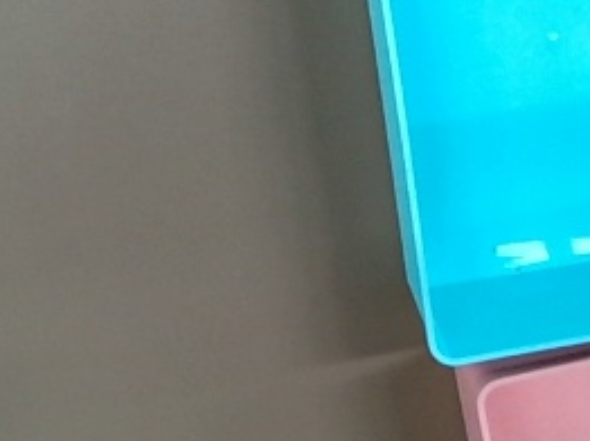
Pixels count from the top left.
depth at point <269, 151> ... 564 millimeters
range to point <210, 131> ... 557 millimeters
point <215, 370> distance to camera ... 598 millimeters
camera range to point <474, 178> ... 582 millimeters
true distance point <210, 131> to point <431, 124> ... 142 millimeters
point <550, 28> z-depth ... 562 millimeters
